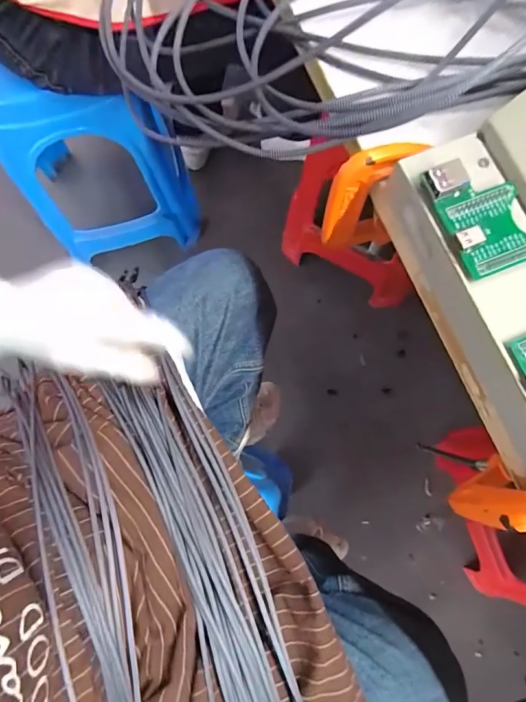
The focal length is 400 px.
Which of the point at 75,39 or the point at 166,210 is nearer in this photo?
the point at 75,39

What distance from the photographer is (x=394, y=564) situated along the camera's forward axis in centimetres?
87.2

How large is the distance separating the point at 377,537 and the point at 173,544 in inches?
27.83

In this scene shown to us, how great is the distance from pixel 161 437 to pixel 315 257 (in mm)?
761

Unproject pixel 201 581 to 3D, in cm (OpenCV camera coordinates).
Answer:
(-5.0, 18.7, 31.3)

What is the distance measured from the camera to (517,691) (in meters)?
0.768

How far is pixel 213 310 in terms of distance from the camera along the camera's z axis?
1.357 ft

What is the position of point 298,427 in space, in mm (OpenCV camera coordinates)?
(91, 195, 993)

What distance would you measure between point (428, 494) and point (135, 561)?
29.54 inches

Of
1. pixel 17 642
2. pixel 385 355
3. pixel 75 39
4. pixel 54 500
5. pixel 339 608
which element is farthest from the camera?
pixel 385 355

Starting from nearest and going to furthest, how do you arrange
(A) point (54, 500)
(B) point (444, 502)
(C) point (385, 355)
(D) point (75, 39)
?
(A) point (54, 500) → (D) point (75, 39) → (B) point (444, 502) → (C) point (385, 355)

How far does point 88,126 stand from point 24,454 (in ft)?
1.943

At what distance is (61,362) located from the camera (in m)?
0.286

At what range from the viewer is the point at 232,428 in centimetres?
61.1

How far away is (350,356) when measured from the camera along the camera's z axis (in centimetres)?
99.8

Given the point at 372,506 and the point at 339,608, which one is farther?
the point at 372,506

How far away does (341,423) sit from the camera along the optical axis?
976mm

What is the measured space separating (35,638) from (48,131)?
0.736m

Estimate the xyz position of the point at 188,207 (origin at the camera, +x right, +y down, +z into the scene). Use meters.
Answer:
(-0.185, -0.354, 1.001)

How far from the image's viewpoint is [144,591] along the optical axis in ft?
1.032

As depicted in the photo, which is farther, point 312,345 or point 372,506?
point 312,345

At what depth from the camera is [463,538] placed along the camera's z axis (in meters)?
0.851

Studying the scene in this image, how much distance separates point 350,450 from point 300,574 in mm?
658
